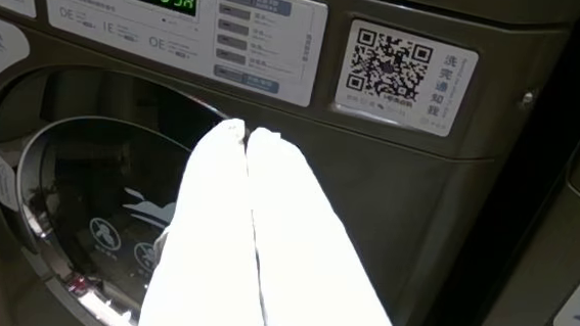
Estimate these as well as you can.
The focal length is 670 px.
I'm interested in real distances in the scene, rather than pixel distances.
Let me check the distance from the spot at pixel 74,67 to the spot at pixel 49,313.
~0.571 metres
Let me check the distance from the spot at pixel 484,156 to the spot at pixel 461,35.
~0.124 metres
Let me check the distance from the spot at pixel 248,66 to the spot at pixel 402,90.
~0.138 metres
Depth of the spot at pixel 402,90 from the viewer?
0.589 metres, roughly.
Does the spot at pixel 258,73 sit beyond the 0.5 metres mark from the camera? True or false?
True.
